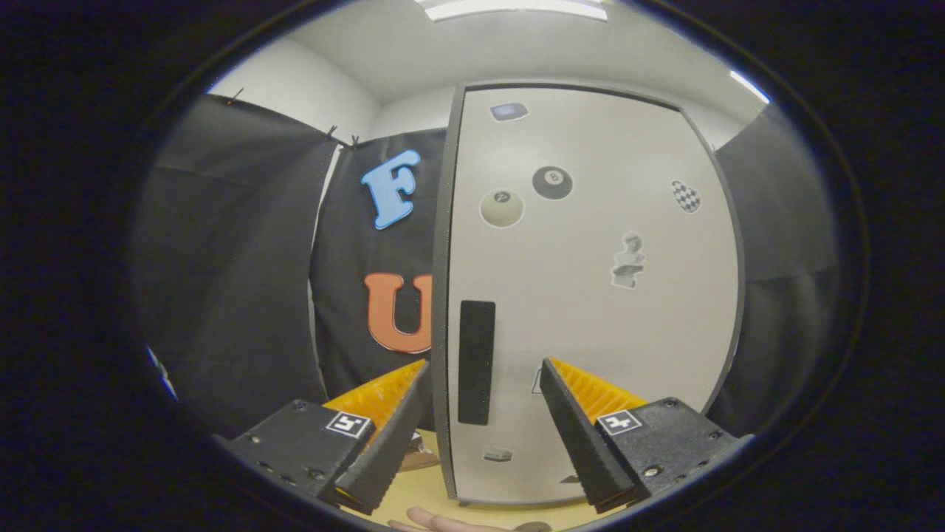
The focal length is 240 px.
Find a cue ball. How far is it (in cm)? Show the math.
Position in the image: (501, 207)
Edges: (480, 208), (523, 208)
Apparent size = 523 - 480 = 43 px
Actual size ≈ 4.4 cm
Distance = focal length * actual size / apparent size = 240 * 4.4 / 43 = 24.6 cm
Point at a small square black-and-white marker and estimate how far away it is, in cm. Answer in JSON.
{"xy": [349, 424], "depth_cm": 6.3}
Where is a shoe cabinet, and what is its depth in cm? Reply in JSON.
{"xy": [590, 296], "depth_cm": 21.4}
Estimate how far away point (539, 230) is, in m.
0.230
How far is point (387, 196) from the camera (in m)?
0.876
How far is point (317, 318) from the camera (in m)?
0.849
